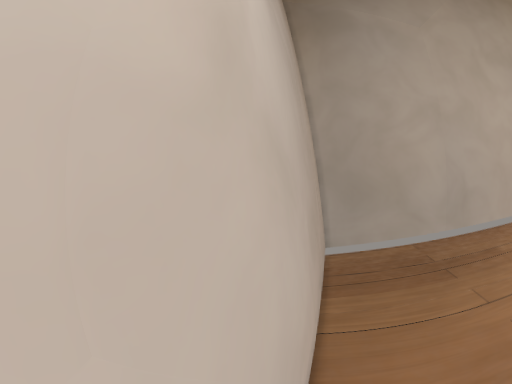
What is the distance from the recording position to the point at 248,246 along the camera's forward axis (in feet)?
0.60

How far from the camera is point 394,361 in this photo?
0.42 meters

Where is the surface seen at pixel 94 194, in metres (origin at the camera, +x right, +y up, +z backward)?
(-0.049, -0.001, -0.062)

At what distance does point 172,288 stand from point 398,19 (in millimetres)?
2435

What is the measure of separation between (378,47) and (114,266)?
85.83 inches

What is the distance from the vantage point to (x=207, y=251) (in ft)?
0.41

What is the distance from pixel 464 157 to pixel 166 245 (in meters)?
2.12

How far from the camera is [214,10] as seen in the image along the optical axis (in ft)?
0.56

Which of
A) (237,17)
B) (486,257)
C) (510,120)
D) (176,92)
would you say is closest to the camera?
(176,92)

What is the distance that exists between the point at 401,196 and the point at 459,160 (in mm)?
595

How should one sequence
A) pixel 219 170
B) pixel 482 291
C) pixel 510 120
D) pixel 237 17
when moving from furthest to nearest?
pixel 510 120 > pixel 482 291 > pixel 237 17 > pixel 219 170

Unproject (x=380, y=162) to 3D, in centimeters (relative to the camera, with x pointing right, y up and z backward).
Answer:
(90.5, 21.5, -160.0)

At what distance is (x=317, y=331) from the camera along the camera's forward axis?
65.0cm

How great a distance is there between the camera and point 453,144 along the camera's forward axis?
4.626 ft

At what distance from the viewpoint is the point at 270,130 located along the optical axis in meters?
0.32

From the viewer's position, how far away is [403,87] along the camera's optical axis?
151.9 cm

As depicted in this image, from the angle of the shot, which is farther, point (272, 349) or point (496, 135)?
point (496, 135)

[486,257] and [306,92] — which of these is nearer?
[486,257]

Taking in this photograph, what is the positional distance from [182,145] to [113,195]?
0.05 metres

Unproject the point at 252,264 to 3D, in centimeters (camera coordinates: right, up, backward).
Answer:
(-0.3, -5.8, -18.7)

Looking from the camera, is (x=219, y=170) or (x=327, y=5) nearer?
(x=219, y=170)

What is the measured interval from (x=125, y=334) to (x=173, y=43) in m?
0.14

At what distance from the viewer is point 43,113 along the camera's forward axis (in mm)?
45
